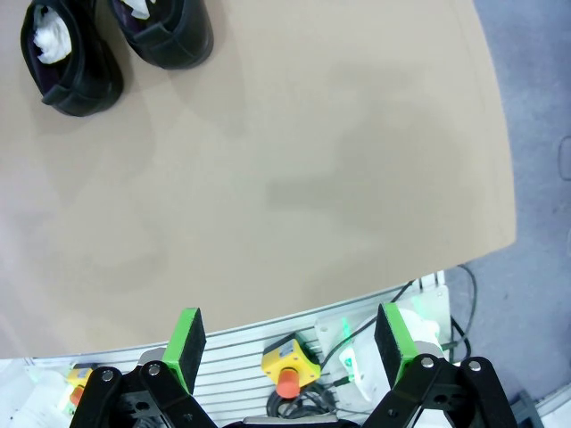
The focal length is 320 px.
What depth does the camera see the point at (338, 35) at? About 29 cm
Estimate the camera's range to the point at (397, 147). About 32 cm
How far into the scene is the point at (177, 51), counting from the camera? About 24 cm
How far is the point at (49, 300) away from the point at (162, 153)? About 31 cm
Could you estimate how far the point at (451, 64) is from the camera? About 29 cm
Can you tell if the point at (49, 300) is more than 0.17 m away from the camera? Yep
